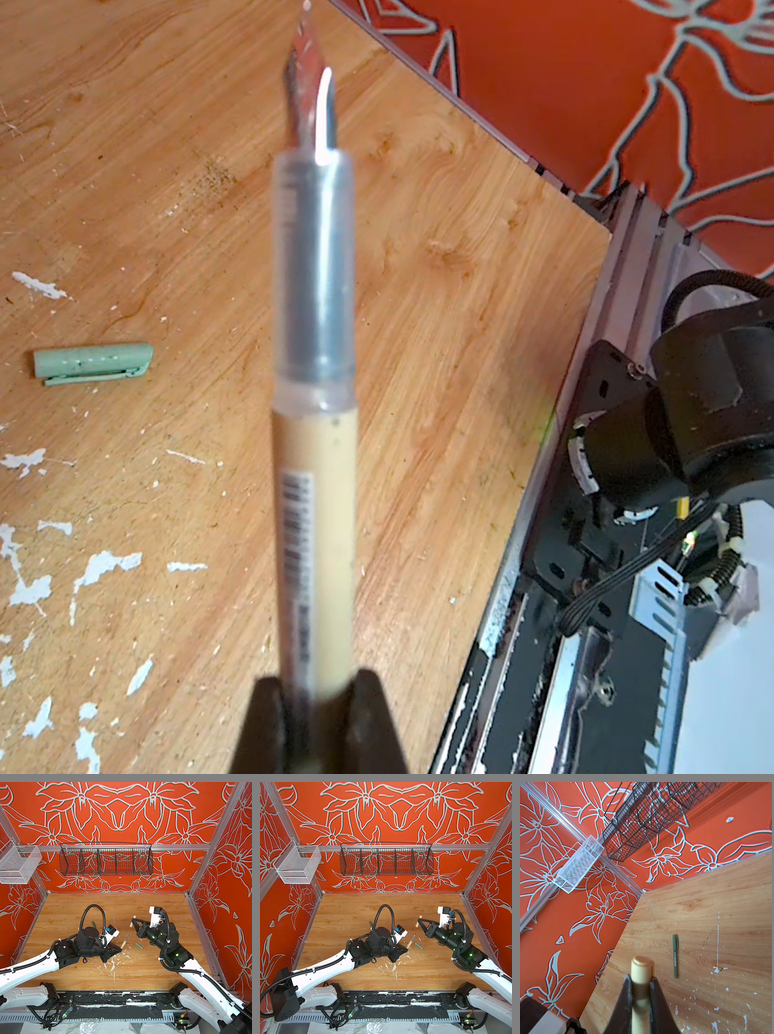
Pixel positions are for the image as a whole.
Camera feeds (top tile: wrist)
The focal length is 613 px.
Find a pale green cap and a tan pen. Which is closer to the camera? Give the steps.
Pale green cap: pixel (95, 363), depth ~ 30.9 cm
Tan pen: pixel (314, 493), depth ~ 8.0 cm
Depths: 8.0 < 30.9
Closer: tan pen
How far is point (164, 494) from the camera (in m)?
0.303
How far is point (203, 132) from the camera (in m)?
0.418
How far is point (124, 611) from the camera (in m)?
0.274
